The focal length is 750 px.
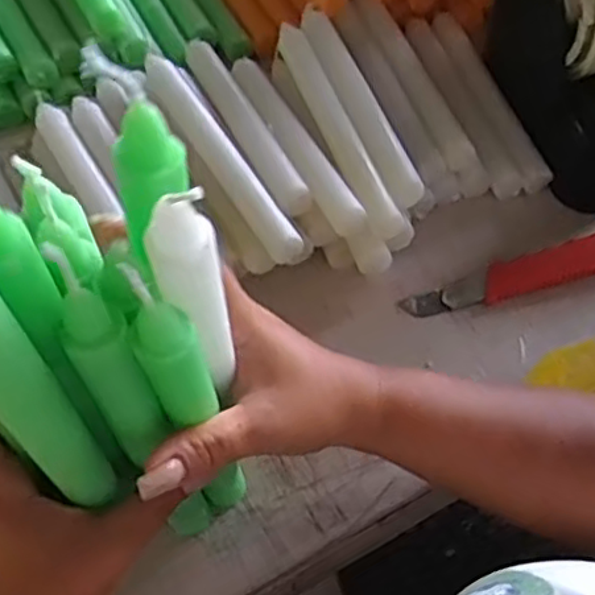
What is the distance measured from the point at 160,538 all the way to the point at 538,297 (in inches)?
11.33

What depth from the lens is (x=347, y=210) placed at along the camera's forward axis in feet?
1.565

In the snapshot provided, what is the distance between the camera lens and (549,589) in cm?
27.9

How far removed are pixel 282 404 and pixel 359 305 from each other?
184 millimetres

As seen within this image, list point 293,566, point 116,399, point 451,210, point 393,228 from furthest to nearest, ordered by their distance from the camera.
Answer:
point 451,210 > point 393,228 > point 293,566 > point 116,399

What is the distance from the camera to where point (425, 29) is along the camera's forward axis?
2.060 ft

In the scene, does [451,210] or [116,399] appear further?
[451,210]

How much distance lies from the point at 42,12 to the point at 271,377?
0.433 metres

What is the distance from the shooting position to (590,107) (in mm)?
529

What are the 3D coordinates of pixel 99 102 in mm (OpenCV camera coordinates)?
(-139, -137, 584)

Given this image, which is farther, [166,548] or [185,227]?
[166,548]

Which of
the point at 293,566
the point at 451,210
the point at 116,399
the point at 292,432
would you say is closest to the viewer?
the point at 116,399

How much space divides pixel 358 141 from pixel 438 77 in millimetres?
122

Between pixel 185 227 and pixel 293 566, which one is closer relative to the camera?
pixel 185 227

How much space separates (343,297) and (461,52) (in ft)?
0.821

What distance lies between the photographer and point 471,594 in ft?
1.014

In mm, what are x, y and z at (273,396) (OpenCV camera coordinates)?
(-10, 44, 329)

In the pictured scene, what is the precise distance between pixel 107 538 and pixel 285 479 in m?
0.133

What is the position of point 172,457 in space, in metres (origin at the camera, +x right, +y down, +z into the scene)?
(-0.050, 0.065, 0.305)

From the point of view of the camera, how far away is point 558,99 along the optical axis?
555 mm

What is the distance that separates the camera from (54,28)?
0.626m

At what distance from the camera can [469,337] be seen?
48.0 centimetres

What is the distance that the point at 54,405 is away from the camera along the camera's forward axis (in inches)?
11.11
